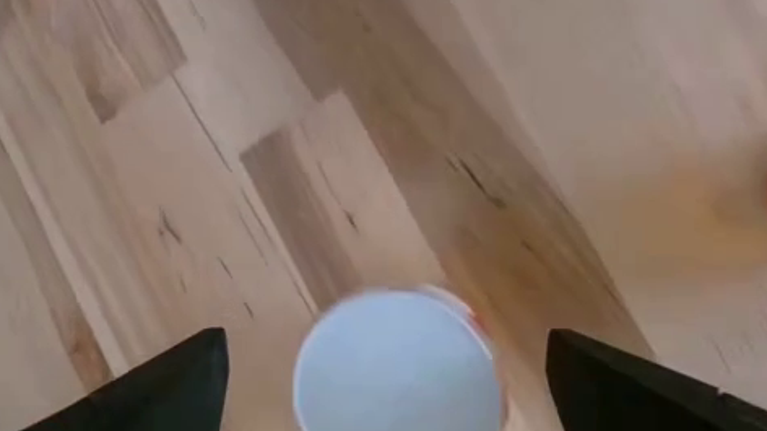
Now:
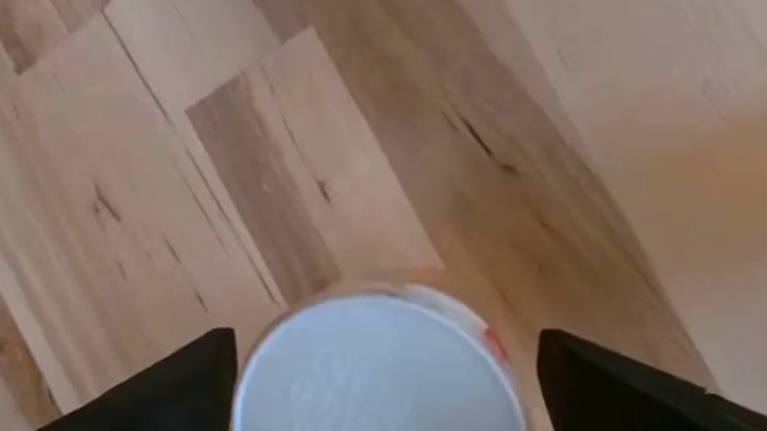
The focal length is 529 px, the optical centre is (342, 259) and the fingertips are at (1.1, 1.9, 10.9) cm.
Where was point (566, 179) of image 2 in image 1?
[544, 210]
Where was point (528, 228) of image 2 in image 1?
[515, 249]
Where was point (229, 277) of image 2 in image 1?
[272, 289]
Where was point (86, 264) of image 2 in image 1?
[152, 278]
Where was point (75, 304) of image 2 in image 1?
[142, 312]
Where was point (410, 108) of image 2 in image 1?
[420, 155]
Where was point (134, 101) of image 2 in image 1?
[196, 147]
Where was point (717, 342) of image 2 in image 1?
[665, 338]
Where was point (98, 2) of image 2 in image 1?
[168, 67]
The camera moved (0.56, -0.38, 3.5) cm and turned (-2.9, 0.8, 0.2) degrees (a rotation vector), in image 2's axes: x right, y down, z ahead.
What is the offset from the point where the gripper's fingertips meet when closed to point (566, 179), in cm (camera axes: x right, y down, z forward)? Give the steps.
In image 1: (544, 210)
Lens distortion: small
Corrected for the turn = (544, 210) rotated by (2.9, -0.8, -0.2) degrees = (537, 182)
Shift in x = 537 - 566 = -29 px
Pixels from centre = 537 - 342 = 195 px
Depth = (focal length × move right - pixels from centre × move ahead) / shift = (529 × 0.56 - 195 × 3.5) / (-29) = (296.24 - 682.5) / (-29) = -386.26 / (-29) = 13.3 cm
Right of the camera = (x - centre x) × depth / focal length = (566 - 342) × 13.3 / 529 = 5.6 cm
Down from the camera = (y - centre y) × depth / focal length = (179 - 259) × 13.3 / 529 = -2.0 cm
From the fingertips = (right, down, depth) - fingertips = (5.6, -2.0, 13.3) - (1.1, 1.9, 10.9) = (4.5, -3.9, 2.4) cm
Would closing now pinch that exact spot? no
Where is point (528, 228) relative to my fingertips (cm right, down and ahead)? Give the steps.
In image 1: (515, 249)
Lens distortion: small
Corrected for the turn = (515, 249) rotated by (2.9, -0.8, -0.2) degrees = (507, 222)
Shift in x = 507 - 528 = -21 px
Pixels from centre = 507 - 342 = 165 px
Depth = (focal length × move right - pixels from centre × move ahead) / shift = (529 × 0.56 - 165 × 3.5) / (-21) = (296.24 - 577.5) / (-21) = -281.26 / (-21) = 13.4 cm
Right of the camera = (x - centre x) × depth / focal length = (528 - 342) × 13.4 / 529 = 4.7 cm
Down from the camera = (y - centre y) × depth / focal length = (228 - 259) × 13.4 / 529 = -0.8 cm
From the fingertips = (right, down, depth) - fingertips = (4.7, -0.8, 13.4) - (1.1, 1.9, 10.9) = (3.6, -2.7, 2.5) cm
Would closing now pinch that exact spot? no
